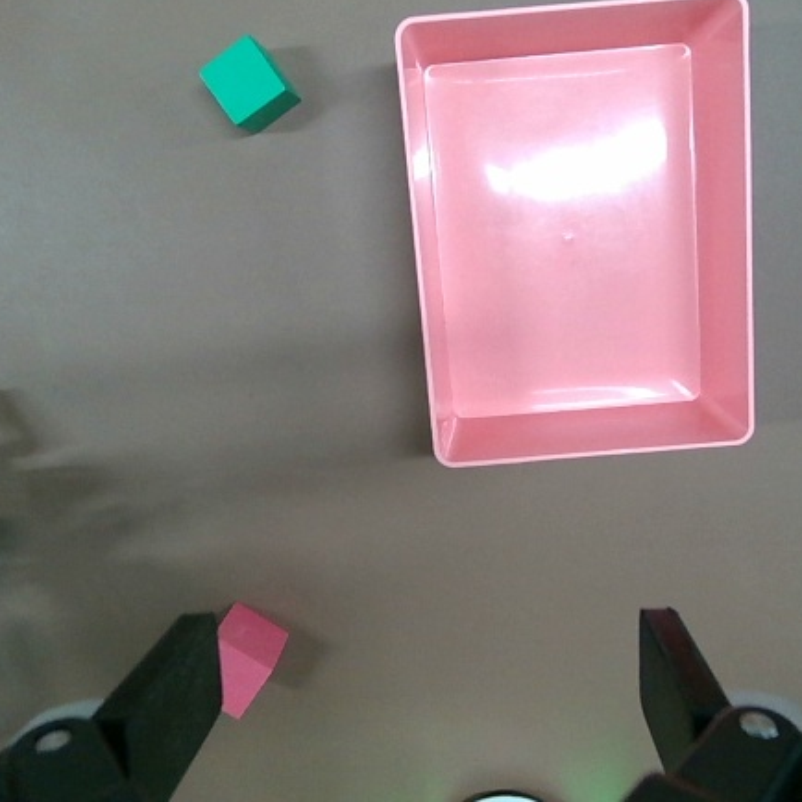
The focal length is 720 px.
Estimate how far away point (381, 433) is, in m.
0.64
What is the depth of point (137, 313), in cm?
62.0
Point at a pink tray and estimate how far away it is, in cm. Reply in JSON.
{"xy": [723, 228], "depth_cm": 54.8}
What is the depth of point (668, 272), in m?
0.60
